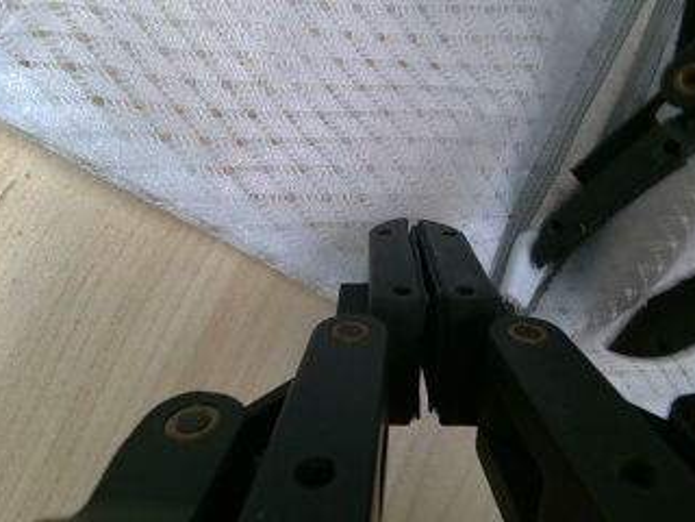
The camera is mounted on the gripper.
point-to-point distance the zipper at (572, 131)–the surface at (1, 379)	5.5 inches
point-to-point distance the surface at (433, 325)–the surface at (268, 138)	2.3 inches
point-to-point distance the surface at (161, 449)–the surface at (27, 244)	2.7 inches
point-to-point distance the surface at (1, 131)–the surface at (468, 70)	4.0 inches
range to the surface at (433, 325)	2.8 inches
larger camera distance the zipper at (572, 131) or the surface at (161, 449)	the zipper at (572, 131)
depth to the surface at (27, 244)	3.8 inches
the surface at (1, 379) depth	3.8 inches
